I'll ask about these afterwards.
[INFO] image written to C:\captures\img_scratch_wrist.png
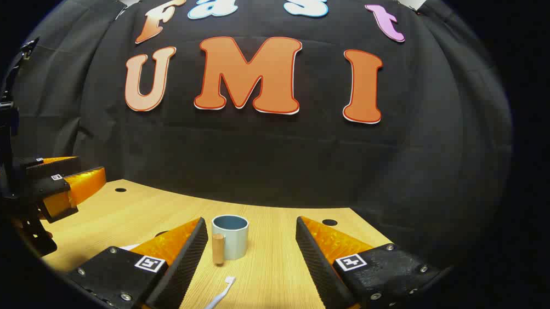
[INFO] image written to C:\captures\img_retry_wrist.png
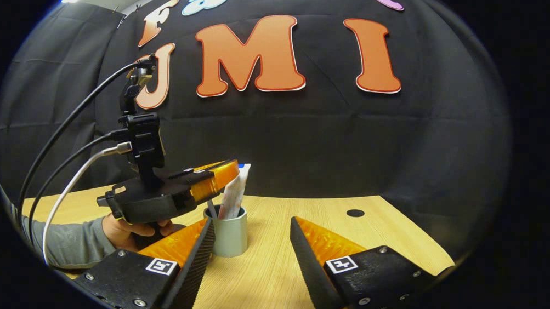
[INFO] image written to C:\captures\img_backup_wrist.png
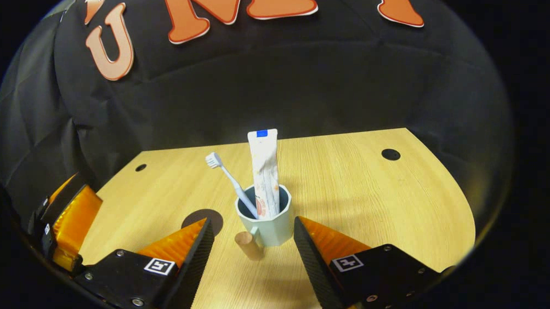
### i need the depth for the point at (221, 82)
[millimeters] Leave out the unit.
391

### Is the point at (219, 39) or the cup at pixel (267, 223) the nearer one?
cup at pixel (267, 223)

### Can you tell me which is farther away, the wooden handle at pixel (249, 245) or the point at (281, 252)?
point at (281, 252)

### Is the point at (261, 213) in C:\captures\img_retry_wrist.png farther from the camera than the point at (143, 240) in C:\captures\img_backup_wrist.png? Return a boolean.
True

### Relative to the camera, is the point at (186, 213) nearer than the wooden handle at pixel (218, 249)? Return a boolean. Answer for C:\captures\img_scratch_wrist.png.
False

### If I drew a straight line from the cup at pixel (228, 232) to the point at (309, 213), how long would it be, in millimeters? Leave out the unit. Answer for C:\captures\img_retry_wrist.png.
253

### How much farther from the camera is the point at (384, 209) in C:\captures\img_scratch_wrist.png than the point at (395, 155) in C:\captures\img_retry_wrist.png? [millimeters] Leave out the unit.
147

